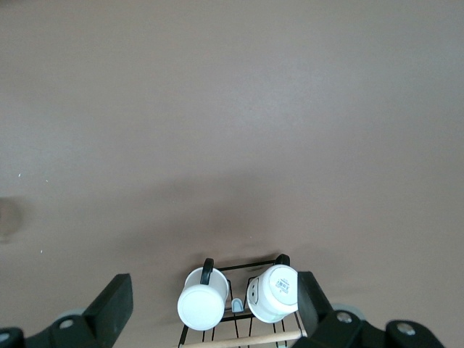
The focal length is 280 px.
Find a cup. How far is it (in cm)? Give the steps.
Pixel: (204, 296)
Edges: (192, 329), (215, 269)
Span in pixels = √((215 - 192)² + (329 - 269)²) = 64 px
Physical span ≈ 11.8 cm
Distance = focal length · physical span / span in pixels = 280 · 11.8 / 64 = 51.6 cm
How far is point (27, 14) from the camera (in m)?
0.587
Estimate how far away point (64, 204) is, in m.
0.642
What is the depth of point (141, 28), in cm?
58.7
